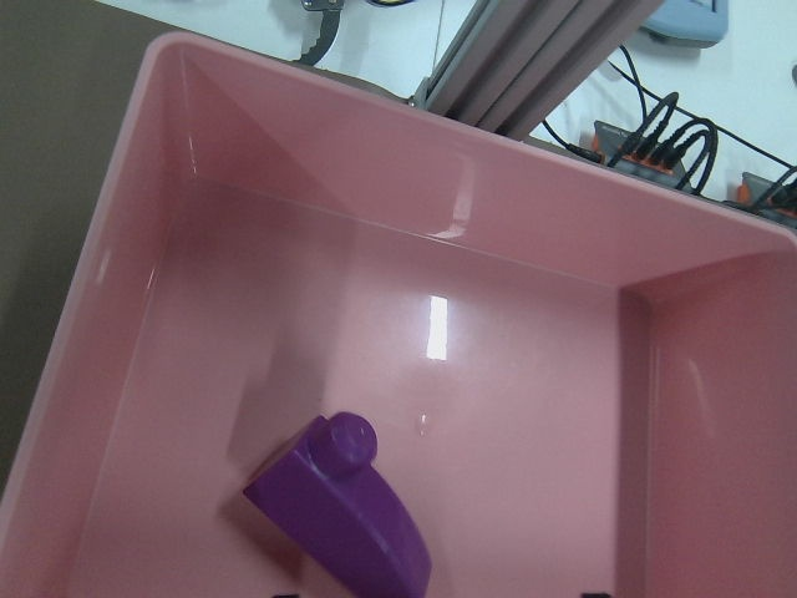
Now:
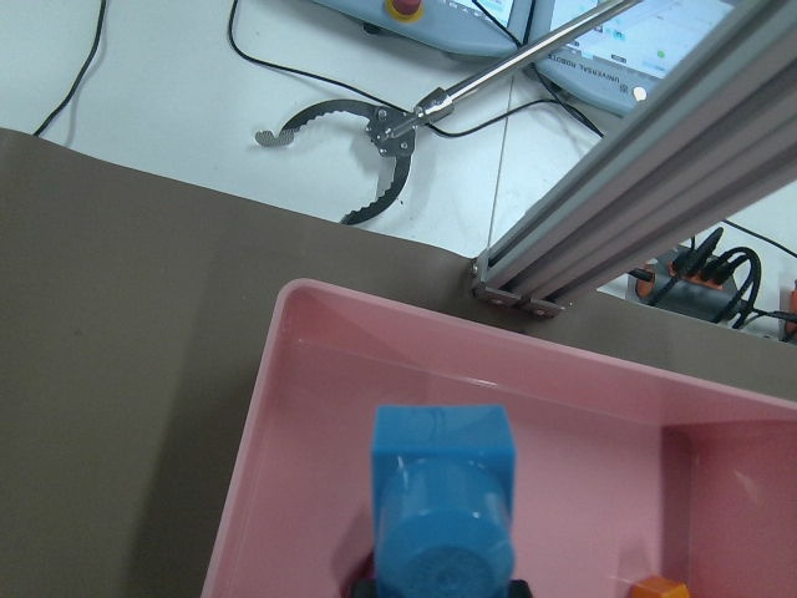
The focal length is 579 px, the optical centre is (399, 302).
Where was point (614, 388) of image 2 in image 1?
[571, 218]
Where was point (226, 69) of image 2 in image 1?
out of view
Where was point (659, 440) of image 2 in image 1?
[616, 305]
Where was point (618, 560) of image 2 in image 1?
[574, 429]
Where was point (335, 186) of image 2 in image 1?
[250, 46]
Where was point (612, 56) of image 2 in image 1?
out of view
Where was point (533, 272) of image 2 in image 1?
[477, 83]
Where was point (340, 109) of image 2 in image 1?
out of view
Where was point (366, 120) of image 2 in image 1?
out of view
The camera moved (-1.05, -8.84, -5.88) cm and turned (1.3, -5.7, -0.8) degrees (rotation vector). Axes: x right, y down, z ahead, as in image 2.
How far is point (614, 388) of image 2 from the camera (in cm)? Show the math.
Match in image 1: (571, 218)
Lens distortion: small
With the camera's turn undone = (571, 218) rotated by (-1.3, 5.7, 0.8) degrees = (636, 232)
Parallax in y = 232 - 388 = -156 px
Pixels from centre = 232 - 302 = -70 px
Depth = (focal length * move down - pixels from centre * move ahead) / parallax = (579 * (-8.84) - (-70) * (-5.88)) / (-156) = (-5118.36 - 411.6) / (-156) = -5529.96 / (-156) = 35.4 cm
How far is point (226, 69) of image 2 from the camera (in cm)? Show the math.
Match in image 1: out of view, so can't triangulate
Estimated depth ~ 54.8 cm
